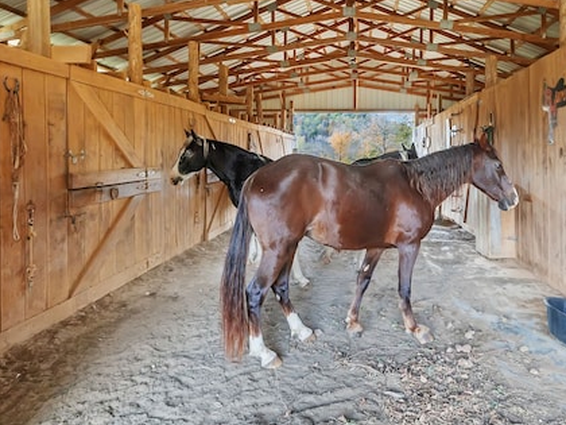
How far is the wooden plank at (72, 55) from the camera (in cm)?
320.7
